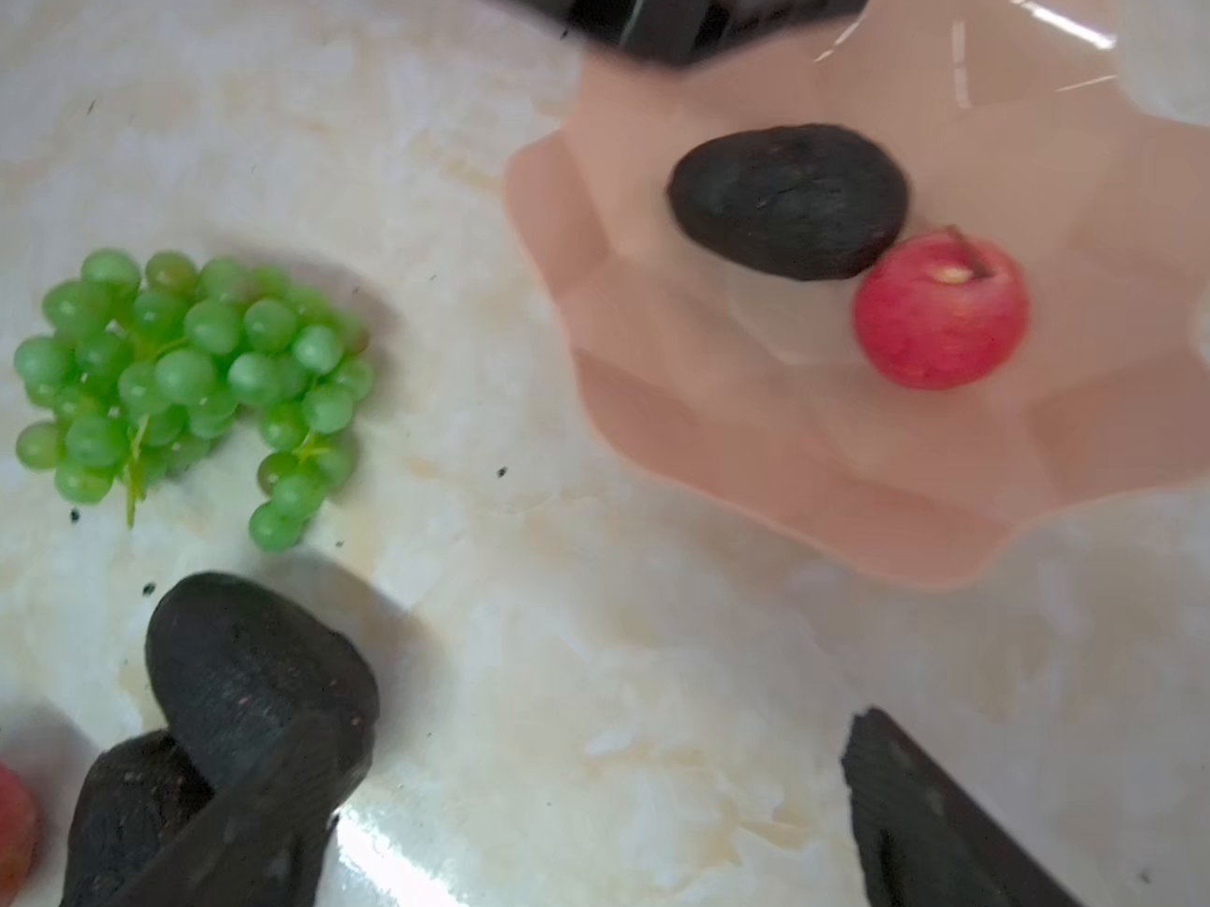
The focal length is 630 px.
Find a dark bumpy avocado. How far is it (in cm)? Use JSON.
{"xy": [791, 196], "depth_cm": 22.5}
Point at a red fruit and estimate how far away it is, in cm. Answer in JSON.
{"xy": [940, 313], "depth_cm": 20.9}
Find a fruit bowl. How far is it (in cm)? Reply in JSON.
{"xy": [729, 386], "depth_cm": 24.9}
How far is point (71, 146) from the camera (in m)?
0.331
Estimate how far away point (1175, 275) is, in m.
0.217
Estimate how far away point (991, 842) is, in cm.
6.7
